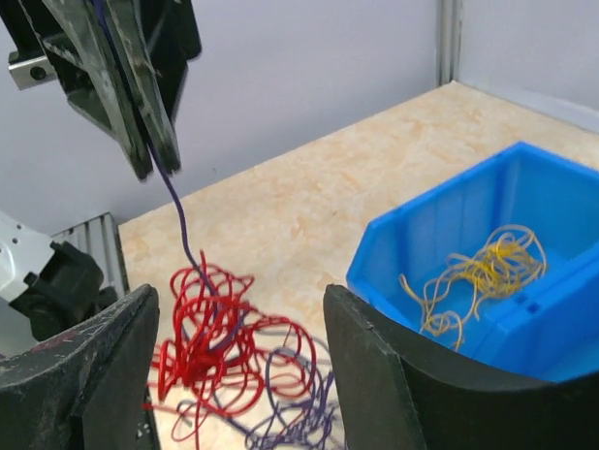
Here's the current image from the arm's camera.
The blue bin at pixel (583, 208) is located 42.1cm from the end effector's fingertips.
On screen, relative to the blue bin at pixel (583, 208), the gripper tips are lower.
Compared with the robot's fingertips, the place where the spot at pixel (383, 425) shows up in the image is lower.
